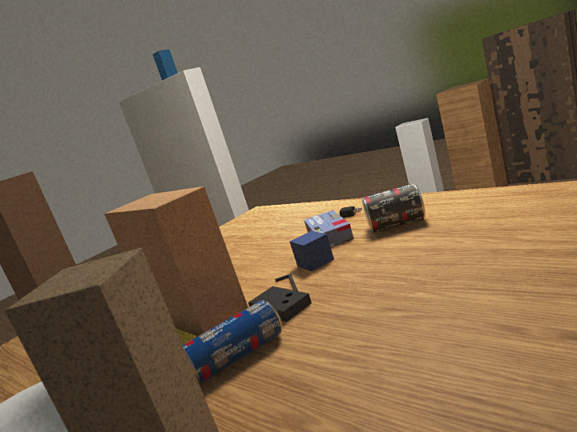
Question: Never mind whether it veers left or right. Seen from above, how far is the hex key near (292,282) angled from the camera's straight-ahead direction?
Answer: Around 4 degrees.

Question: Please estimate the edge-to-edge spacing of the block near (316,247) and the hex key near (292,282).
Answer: Around 30mm.

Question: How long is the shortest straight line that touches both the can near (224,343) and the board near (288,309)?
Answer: Around 20mm.

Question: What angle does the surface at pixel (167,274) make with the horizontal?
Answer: Around 90 degrees.

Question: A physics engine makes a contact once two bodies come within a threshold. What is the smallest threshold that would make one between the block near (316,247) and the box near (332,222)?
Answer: Around 21mm.

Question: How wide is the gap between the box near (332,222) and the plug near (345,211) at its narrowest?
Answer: Around 26mm.

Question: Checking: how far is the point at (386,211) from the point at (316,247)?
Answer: Around 162mm.

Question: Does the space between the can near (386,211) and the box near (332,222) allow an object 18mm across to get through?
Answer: Yes.

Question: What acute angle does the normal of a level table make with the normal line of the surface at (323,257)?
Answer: Around 90 degrees.

